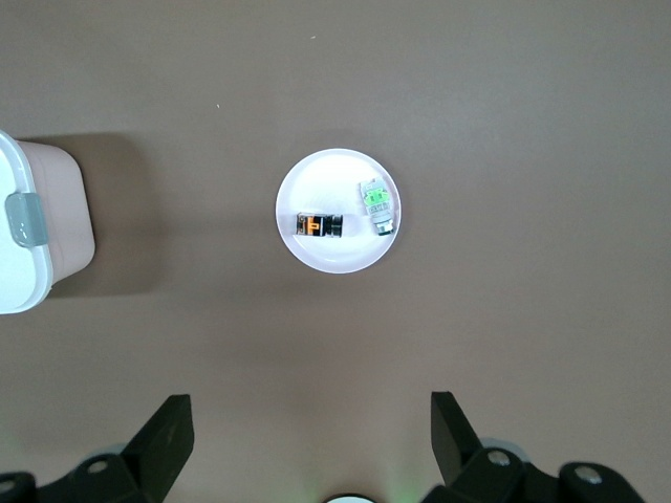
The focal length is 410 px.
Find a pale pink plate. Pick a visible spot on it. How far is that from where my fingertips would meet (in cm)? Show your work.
Where the fingertips would meet: pixel (311, 400), depth ≈ 16.4 cm
Pale pink plate: pixel (336, 263), depth ≈ 62.3 cm
Forward = object depth - fingertip depth = 62.3 - 16.4 = 45.9 cm
Right of the fingertips ≈ 0.8 cm
Down from the fingertips ≈ -4.4 cm
Distance = √(forward² + right² + down²) = √(45.9² + 0.8² + (-4.4)²) = 46.1 cm
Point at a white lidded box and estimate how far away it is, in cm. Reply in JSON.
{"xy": [31, 220], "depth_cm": 48.5}
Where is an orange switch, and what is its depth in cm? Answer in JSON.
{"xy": [320, 226], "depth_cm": 58.4}
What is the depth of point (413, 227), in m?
0.613
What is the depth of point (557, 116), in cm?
56.6
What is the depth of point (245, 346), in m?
0.672
